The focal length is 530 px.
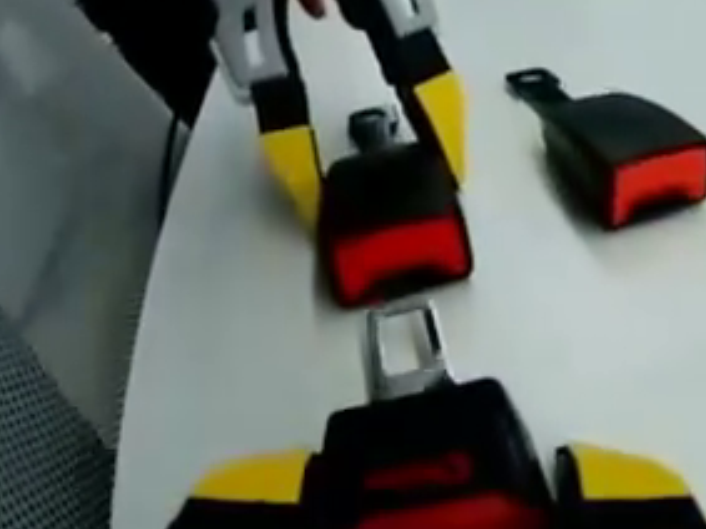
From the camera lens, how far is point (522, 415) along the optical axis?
136 millimetres

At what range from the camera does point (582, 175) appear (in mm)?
183

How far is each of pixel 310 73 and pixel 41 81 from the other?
21.2cm

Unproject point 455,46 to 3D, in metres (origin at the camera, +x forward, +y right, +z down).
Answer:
(0.368, 0.075, -0.165)

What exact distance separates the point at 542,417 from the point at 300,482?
0.071 metres

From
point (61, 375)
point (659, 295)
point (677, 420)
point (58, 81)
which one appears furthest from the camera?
point (58, 81)

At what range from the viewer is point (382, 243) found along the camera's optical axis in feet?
0.567

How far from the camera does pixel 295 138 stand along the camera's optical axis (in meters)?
0.211

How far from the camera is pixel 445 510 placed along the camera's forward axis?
0.098 m

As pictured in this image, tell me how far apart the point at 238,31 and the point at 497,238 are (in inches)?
5.32

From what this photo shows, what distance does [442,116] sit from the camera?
21.3 cm

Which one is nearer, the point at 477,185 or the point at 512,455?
the point at 512,455

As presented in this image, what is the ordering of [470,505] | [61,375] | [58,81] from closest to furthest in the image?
[470,505], [61,375], [58,81]

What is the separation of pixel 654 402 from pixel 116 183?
0.960 ft

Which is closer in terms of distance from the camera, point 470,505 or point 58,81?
point 470,505

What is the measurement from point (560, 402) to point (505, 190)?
10.8cm

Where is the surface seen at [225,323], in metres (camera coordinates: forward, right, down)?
(0.198, -0.049, 0.023)

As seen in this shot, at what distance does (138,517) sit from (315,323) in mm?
92

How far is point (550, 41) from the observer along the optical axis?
33.9cm

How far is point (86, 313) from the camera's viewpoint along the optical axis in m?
0.231

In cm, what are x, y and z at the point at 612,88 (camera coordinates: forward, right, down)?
(26.1, 14.6, -10.0)

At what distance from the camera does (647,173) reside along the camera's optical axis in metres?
0.161
